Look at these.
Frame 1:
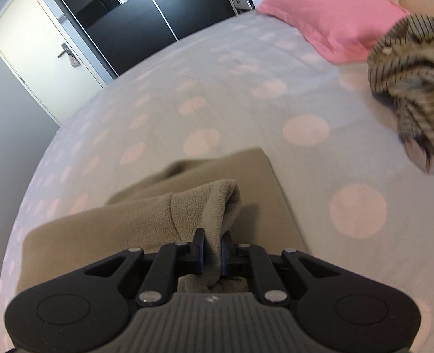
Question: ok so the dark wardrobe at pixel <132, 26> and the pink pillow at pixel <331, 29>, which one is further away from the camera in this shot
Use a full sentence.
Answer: Comparing how far the dark wardrobe at pixel <132, 26> and the pink pillow at pixel <331, 29> are from the camera, the farther is the dark wardrobe.

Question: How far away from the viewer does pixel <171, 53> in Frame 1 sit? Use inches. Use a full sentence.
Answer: Pixel <171, 53> in Frame 1 is at a depth of 37.2 inches.

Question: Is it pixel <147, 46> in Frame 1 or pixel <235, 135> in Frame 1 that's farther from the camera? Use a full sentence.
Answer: As for pixel <147, 46> in Frame 1 and pixel <235, 135> in Frame 1, the farther away is pixel <147, 46> in Frame 1.

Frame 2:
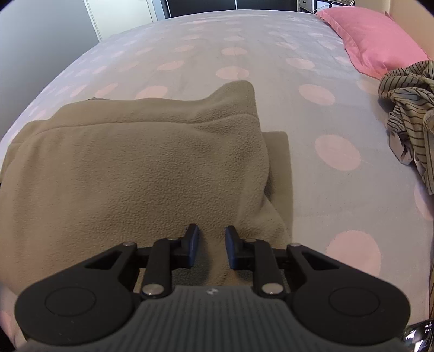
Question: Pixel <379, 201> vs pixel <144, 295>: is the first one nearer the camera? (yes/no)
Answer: No.

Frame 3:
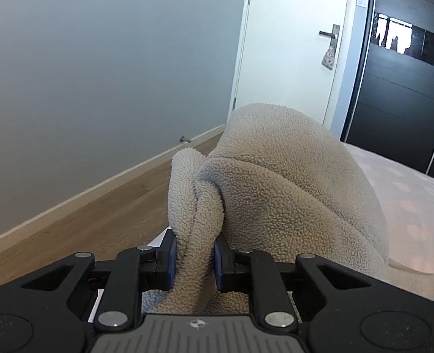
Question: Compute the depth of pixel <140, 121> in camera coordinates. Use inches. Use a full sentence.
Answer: The camera depth at pixel <140, 121> is 57.4 inches.

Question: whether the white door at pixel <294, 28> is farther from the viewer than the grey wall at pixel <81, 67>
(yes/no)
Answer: Yes.

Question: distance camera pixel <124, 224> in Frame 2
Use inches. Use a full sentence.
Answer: Pixel <124, 224> in Frame 2 has a depth from the camera of 5.2 inches.

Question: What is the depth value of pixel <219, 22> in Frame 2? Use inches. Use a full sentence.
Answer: Seen from the camera, pixel <219, 22> in Frame 2 lies at a depth of 29.2 inches.

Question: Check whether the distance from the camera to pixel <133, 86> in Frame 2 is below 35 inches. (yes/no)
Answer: Yes.

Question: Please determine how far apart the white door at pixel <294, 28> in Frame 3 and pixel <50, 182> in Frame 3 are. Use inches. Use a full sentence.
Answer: Taking depth into account, the white door at pixel <294, 28> in Frame 3 and pixel <50, 182> in Frame 3 are 74.9 inches apart.

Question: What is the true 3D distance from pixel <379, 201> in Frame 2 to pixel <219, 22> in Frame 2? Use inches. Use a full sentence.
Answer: The straight-line distance between pixel <379, 201> in Frame 2 and pixel <219, 22> in Frame 2 is 38.5 inches.

